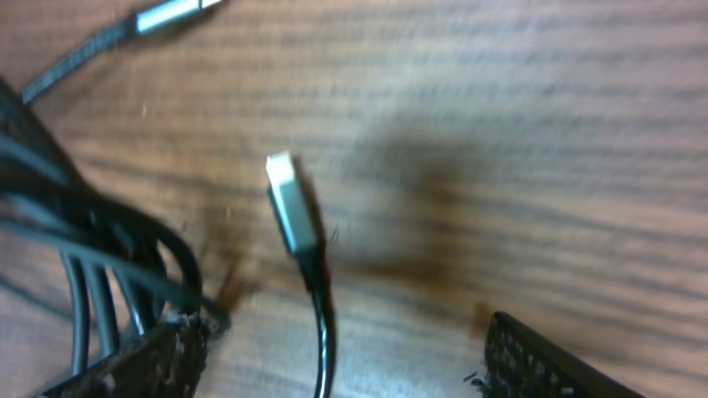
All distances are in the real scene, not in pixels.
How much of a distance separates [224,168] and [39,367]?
0.378 feet

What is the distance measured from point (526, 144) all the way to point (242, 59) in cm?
9.0

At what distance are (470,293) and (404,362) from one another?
0.100 ft

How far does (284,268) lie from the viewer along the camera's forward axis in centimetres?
11.8

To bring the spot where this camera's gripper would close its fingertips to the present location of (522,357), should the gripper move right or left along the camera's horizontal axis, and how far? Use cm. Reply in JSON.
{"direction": "right", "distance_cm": 3.7}

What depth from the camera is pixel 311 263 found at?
11.6 centimetres

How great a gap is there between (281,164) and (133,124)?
2.25 inches

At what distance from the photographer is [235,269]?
12.2 centimetres

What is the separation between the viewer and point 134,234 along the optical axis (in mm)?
100

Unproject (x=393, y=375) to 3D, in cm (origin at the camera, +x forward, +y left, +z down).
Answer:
(11.3, -1.3, 5.7)

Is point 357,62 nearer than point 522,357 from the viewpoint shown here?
No

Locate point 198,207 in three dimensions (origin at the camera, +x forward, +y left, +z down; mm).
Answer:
(122, 52, 3)

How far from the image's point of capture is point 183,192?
123 millimetres

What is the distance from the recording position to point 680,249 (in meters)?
0.10

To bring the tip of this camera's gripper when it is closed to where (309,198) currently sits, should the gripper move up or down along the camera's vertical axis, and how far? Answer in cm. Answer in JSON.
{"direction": "up", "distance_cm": 3.4}

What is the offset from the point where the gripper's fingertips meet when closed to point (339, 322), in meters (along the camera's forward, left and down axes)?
(0.021, 0.004, 0.006)

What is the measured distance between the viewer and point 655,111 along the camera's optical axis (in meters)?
0.09

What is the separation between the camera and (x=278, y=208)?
0.12 m

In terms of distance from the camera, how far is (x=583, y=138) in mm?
98

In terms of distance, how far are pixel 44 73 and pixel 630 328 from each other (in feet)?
0.69

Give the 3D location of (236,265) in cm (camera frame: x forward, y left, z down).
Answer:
(12.1, 3.9, 2.3)

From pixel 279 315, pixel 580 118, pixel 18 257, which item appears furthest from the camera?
pixel 18 257

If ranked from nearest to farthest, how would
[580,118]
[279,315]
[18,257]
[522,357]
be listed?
[522,357], [580,118], [279,315], [18,257]

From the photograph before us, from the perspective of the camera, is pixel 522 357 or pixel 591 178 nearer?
pixel 522 357

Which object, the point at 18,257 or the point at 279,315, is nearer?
the point at 279,315

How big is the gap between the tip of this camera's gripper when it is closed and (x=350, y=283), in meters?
0.02
